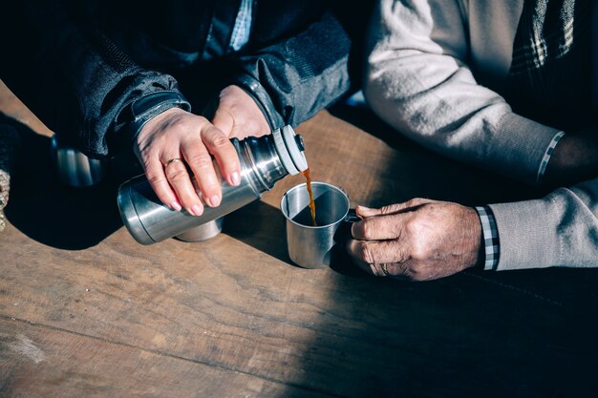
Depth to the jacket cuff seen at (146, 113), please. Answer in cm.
91.6 cm
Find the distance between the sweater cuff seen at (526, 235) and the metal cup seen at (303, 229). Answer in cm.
25.8 cm
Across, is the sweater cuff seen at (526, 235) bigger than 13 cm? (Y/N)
N
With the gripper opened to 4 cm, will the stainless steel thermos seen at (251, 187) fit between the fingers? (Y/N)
N
